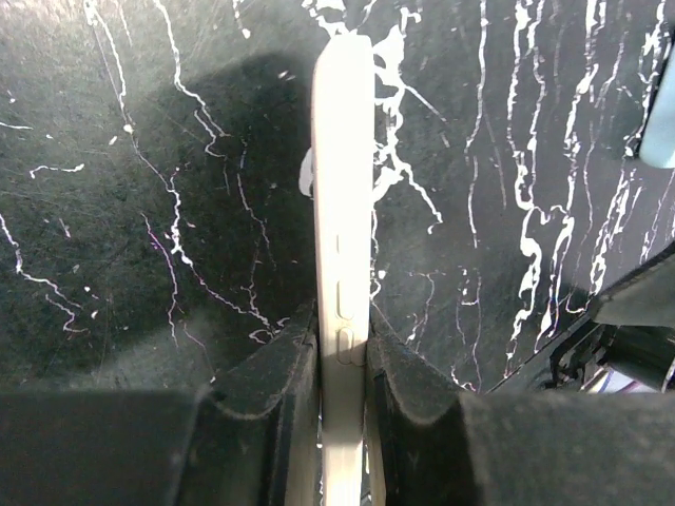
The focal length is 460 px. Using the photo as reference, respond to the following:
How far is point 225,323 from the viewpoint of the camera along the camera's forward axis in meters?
0.176

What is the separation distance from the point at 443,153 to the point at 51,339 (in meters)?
0.175

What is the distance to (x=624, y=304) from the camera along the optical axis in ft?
0.651

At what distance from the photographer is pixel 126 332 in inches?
6.05

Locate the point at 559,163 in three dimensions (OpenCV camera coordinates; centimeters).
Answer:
(14.1, -5.7, 28.5)

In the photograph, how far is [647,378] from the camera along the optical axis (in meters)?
0.396

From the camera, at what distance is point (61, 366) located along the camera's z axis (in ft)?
0.475

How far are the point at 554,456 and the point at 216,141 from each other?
14.1cm

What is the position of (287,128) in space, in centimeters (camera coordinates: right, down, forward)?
(-1.8, -4.5, 16.5)

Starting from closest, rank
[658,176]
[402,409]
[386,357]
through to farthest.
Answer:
[402,409]
[386,357]
[658,176]

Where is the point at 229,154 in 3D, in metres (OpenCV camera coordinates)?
(-0.036, -0.033, 0.155)

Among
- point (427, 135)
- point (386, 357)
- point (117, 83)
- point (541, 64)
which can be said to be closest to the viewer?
point (386, 357)

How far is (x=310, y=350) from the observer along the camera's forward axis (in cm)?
10.8

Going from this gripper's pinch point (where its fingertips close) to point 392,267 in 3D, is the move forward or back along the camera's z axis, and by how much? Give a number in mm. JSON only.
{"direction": "forward", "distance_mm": 74}

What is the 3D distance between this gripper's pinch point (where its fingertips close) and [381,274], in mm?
74

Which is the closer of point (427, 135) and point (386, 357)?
point (386, 357)

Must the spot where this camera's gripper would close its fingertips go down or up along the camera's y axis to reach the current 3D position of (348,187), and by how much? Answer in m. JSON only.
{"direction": "up", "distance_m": 0.032}

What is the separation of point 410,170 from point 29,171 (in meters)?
0.145

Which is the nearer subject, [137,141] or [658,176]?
[137,141]

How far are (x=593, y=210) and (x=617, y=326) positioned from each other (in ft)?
0.483

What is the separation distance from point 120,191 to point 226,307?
0.188 ft

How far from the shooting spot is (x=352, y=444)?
123mm

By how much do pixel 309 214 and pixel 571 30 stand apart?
0.187 m

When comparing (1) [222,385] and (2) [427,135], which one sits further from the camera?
(2) [427,135]

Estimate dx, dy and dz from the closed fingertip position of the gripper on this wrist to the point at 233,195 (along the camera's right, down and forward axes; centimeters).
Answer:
(-3.7, -3.9, 1.1)

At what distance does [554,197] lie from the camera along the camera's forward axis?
29.5cm

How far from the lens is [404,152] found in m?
0.203
